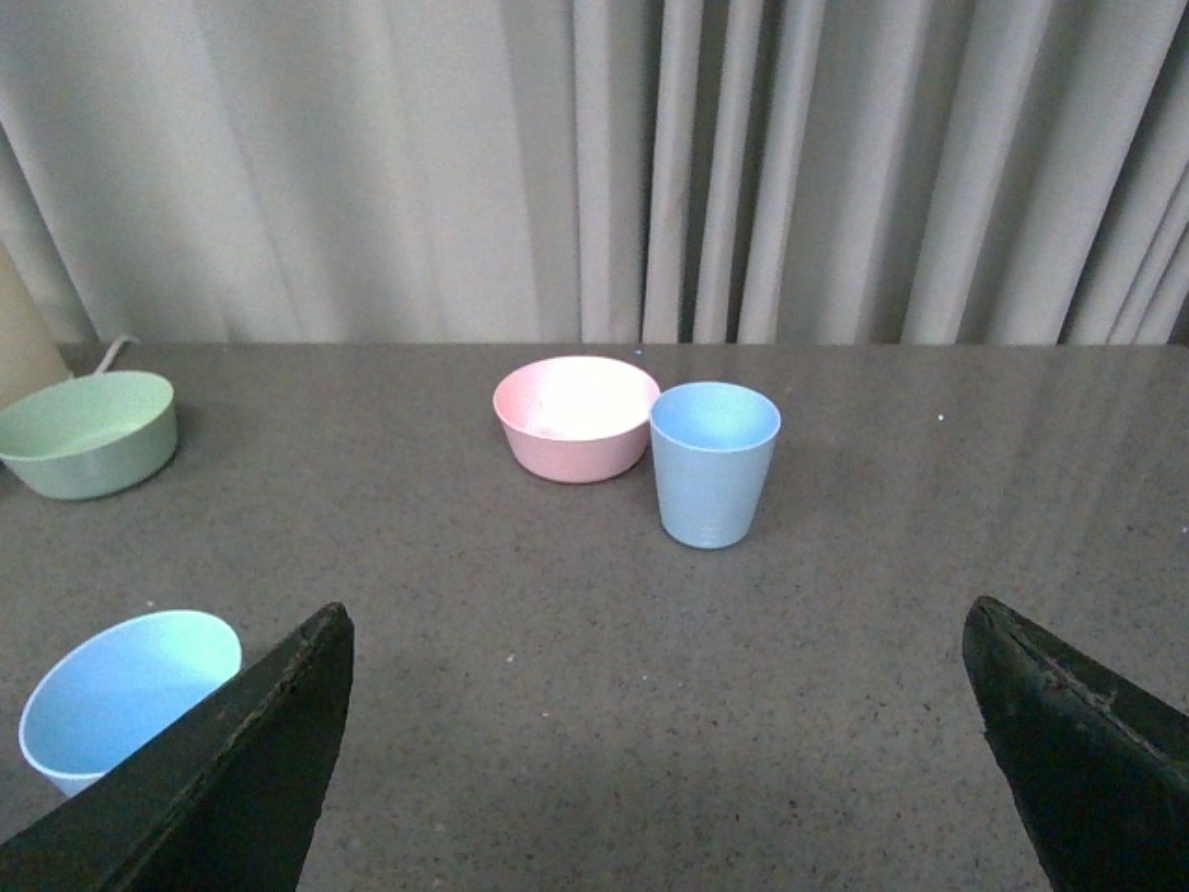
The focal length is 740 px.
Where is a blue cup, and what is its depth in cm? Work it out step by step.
Location: (716, 428)
Opposite edges: (715, 381), (715, 547)
Apparent size = 547 - 381 = 166 px
Physical size ~ 10.4 cm
Depth = focal length * physical size / apparent size = 740 * 10.4 / 166 = 46.4 cm
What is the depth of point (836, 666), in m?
0.39
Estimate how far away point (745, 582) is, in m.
0.44
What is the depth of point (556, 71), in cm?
58.1
